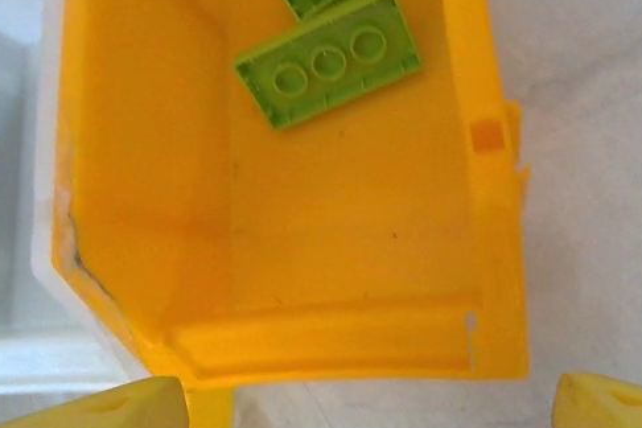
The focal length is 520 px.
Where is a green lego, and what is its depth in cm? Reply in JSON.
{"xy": [356, 49], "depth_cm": 19.0}
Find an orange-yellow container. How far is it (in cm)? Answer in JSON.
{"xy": [344, 245], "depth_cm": 19.9}
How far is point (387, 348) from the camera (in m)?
0.153
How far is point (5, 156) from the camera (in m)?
0.249
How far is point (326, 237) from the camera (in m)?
0.201
